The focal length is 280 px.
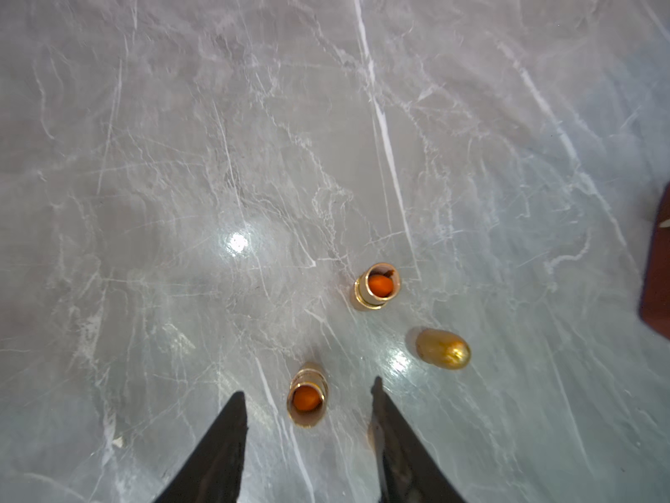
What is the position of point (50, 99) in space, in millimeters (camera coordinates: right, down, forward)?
(-237, -118, 210)

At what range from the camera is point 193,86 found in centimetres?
21.8

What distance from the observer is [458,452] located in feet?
0.55

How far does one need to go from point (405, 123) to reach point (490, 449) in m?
0.20

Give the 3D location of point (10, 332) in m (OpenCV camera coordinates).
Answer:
(-0.215, 0.050, 0.168)

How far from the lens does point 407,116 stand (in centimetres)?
21.9

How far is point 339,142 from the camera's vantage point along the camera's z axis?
21.1 centimetres

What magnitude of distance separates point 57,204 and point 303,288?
0.19 meters

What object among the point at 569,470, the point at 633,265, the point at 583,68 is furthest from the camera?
the point at 583,68

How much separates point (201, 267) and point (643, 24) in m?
0.39

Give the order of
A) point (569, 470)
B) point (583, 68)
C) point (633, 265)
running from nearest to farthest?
point (569, 470), point (633, 265), point (583, 68)

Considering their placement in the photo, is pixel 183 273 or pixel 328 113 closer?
pixel 183 273

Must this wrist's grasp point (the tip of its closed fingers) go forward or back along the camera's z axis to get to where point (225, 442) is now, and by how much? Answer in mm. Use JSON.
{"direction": "back", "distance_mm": 27}

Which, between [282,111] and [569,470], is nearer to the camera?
[569,470]

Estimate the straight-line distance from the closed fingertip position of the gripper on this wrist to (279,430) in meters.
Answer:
0.09

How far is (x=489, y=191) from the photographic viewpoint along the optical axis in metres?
0.21

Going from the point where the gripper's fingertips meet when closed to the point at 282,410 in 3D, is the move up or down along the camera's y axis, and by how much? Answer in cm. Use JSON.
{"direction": "down", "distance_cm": 3.9}

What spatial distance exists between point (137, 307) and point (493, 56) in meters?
0.32

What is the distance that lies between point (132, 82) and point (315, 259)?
20.8 cm

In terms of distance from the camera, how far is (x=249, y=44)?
0.23m

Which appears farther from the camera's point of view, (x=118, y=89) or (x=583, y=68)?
(x=583, y=68)

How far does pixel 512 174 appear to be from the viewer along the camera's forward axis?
0.691ft

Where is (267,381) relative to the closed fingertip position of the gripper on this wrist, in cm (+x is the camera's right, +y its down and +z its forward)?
(-3.4, 2.5, 7.4)

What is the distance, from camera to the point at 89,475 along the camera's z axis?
6.01 inches

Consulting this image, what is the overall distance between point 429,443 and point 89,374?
0.21 m

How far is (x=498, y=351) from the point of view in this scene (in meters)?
0.18

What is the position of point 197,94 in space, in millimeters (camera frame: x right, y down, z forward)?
(-112, -119, 216)
